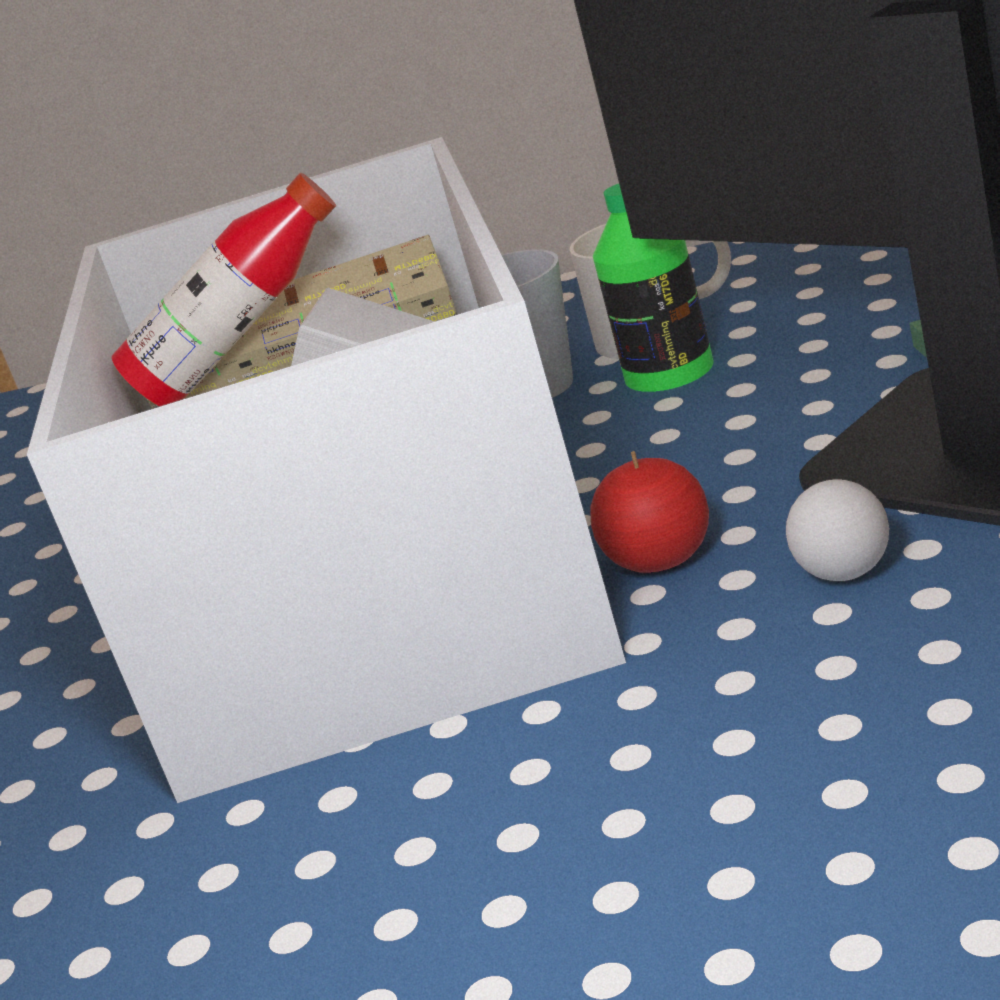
the ball @ (837, 530) observed depth: 948 millimeters
distance from camera to the bottle @ (650, 305): 1252 millimeters
3D dist the ball @ (837, 530) to the bottle @ (650, 305): 350 millimeters
